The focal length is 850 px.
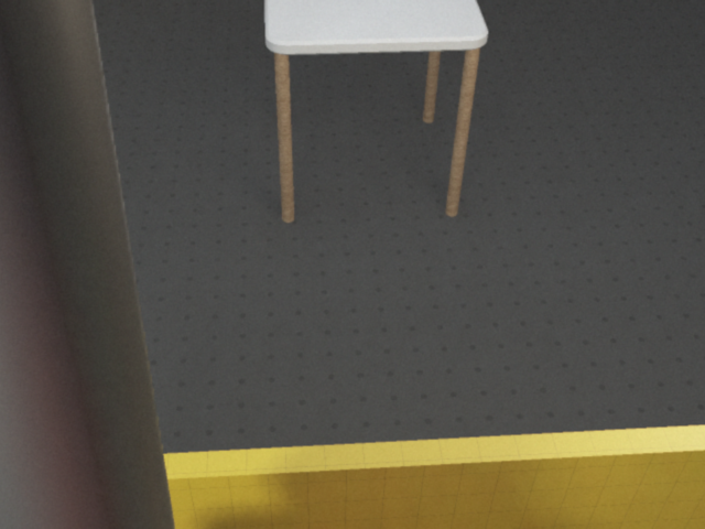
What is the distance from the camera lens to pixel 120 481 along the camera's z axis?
1.069 ft

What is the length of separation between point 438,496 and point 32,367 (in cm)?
39.1

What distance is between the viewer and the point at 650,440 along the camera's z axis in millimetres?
598

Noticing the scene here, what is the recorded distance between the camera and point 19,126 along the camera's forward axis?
0.240 m

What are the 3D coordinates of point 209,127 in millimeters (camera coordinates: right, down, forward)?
(-373, -358, 2223)

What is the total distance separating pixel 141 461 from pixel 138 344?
50 millimetres

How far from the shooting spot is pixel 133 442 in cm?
32.4

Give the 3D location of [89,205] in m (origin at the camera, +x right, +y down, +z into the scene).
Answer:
(-0.083, -0.019, 0.269)

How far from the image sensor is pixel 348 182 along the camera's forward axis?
2.066 meters

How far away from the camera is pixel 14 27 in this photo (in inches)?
9.01

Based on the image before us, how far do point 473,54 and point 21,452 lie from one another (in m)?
1.516

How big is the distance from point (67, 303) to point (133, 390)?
0.056 metres

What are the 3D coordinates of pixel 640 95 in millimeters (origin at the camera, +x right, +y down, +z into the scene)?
(796, -467, 2371)

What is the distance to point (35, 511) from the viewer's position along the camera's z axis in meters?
0.315

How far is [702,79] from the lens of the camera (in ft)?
7.988

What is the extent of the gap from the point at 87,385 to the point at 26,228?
6.6 cm

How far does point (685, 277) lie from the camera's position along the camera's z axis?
1851 mm
